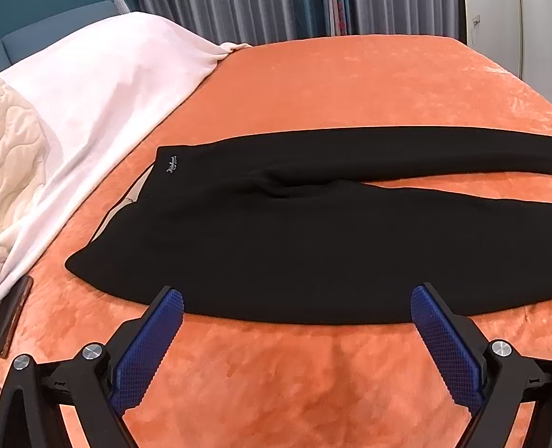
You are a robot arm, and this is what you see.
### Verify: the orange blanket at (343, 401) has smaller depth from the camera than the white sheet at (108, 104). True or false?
True

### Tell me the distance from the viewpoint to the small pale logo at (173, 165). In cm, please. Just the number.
50.6

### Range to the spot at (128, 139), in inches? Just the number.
23.9

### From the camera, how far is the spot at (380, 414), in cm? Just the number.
18.2

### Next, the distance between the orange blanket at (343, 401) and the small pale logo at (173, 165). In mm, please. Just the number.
463

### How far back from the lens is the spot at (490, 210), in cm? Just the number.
29.3

